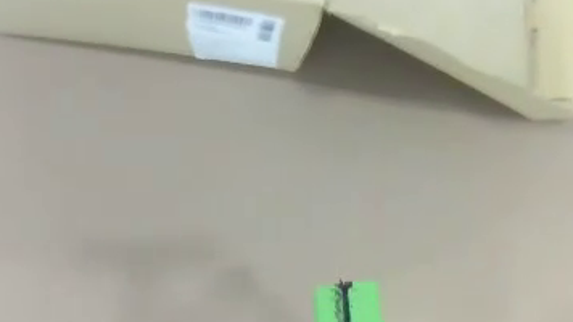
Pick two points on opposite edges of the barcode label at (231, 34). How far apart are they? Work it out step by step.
Physical size ≈ 5.2 cm
Edge pixels: (188, 29), (280, 40)
Size in pixels = sqrt((280 - 188)^2 + (40 - 29)^2) = 93 px
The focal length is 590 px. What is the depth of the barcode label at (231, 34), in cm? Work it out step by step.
Depth = focal length * physical size / size in pixels = 590 * 5.2 / 93 = 33.0 cm
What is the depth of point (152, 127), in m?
0.374
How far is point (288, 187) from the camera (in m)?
0.376
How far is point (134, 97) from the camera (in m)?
0.376
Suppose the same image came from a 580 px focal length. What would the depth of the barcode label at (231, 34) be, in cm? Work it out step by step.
Depth = focal length * physical size / size in pixels = 580 * 5.2 / 93 = 32.4 cm
